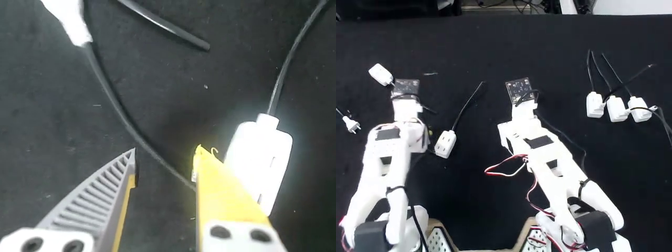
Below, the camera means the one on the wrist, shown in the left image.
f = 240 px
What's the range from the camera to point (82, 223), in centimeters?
Looks like 8.0 cm.

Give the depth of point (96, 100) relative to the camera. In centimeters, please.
Its depth is about 14.8 cm.

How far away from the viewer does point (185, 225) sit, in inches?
I'd estimate 6.0 in.

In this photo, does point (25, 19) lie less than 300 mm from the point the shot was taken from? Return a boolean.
True

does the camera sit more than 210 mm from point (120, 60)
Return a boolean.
False

